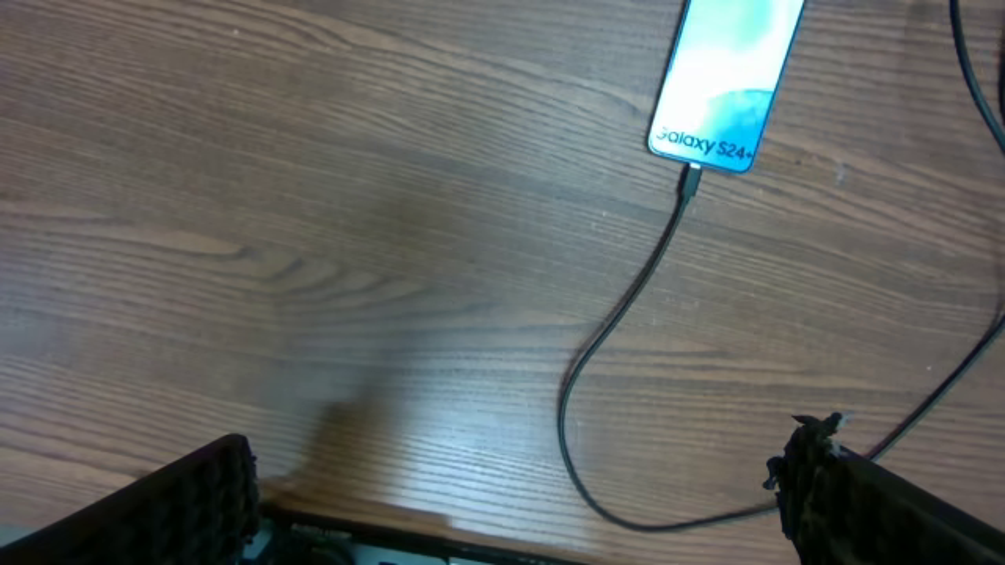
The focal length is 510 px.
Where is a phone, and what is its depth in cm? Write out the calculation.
Location: (738, 32)
Endpoints: (671, 61), (775, 90)
Size in the image = sqrt((775 - 671)^2 + (90 - 61)^2) = 108 px
Physical size: about 7.4 cm
Depth = focal length * physical size / size in the image = 510 * 7.4 / 108 = 34.9 cm
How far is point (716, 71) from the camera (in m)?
0.336
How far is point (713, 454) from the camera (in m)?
0.407
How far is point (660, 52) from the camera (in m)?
0.340
